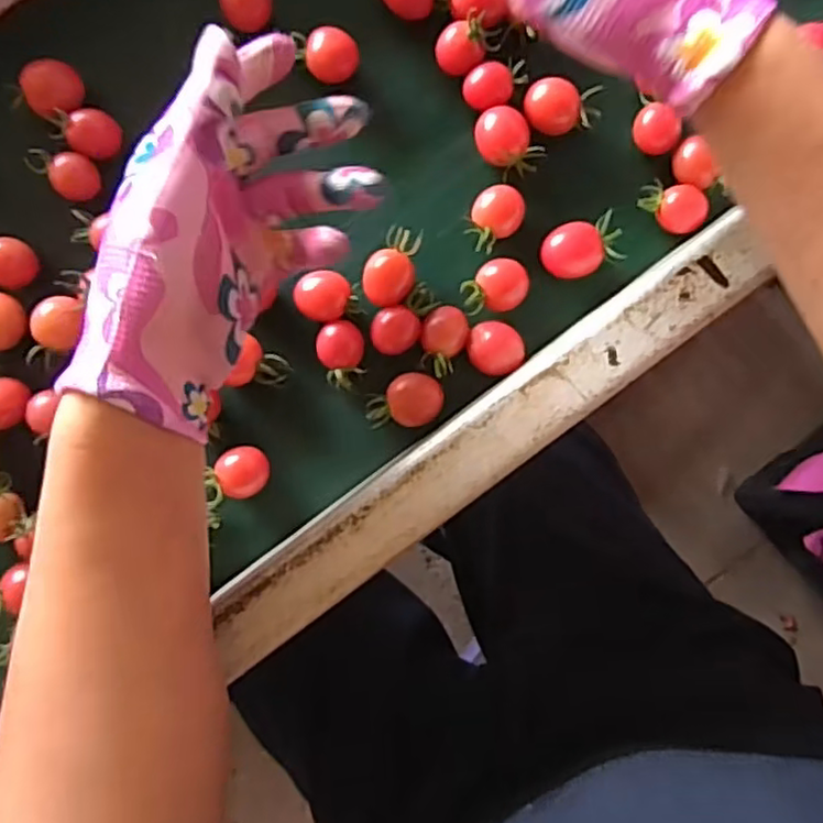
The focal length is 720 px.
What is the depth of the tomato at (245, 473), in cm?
36.6
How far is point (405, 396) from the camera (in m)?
0.359
